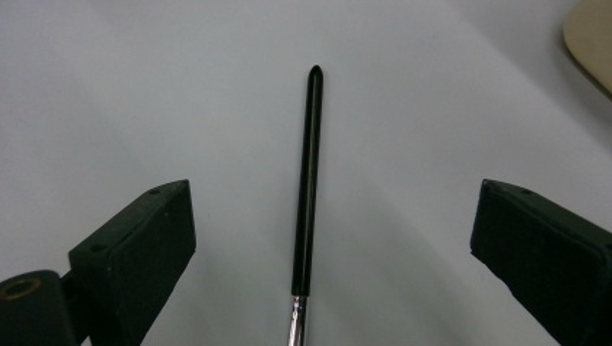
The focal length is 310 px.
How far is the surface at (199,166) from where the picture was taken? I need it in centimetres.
Approximately 13.7 cm
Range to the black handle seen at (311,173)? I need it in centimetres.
Approximately 13.6 cm
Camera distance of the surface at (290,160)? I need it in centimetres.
Approximately 13.9 cm
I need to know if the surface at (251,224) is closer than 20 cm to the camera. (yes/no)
Yes
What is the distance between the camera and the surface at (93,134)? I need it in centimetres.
Approximately 13.8 cm
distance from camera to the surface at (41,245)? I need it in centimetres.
Approximately 12.6 cm
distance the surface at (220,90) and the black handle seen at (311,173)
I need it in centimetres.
Approximately 5.9 cm
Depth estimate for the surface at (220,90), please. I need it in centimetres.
Approximately 14.6 cm
